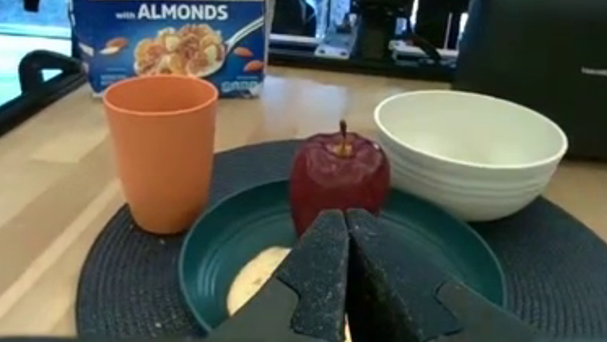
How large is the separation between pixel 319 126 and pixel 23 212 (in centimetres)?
31.7

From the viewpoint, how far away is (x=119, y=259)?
373 millimetres

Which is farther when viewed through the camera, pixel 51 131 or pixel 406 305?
pixel 51 131

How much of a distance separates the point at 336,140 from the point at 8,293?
0.238 metres

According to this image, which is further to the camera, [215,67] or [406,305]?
[215,67]

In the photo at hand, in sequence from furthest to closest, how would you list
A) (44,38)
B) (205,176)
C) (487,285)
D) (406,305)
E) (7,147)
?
(44,38) > (7,147) > (205,176) > (487,285) > (406,305)

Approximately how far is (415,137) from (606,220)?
0.177m

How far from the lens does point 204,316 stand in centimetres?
30.6

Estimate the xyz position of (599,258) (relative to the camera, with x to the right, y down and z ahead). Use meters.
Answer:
(0.225, 0.066, 0.408)

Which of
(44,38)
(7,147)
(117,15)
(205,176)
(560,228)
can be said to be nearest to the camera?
(205,176)

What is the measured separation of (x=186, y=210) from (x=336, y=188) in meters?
0.121

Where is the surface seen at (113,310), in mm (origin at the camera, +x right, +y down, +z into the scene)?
(-119, 86, 331)

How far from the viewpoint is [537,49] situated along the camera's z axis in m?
0.503

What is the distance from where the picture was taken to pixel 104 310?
13.02 inches

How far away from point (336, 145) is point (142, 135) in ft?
0.427

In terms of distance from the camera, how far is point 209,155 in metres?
0.389

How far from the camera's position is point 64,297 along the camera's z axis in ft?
1.128

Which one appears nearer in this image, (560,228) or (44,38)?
(560,228)

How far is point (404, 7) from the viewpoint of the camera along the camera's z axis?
0.709 metres

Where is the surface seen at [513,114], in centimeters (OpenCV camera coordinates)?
(18.6, -5.1, 47.0)

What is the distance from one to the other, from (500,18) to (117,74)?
16.86 inches

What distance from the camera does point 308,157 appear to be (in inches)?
13.97

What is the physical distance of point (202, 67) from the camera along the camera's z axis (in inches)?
24.94
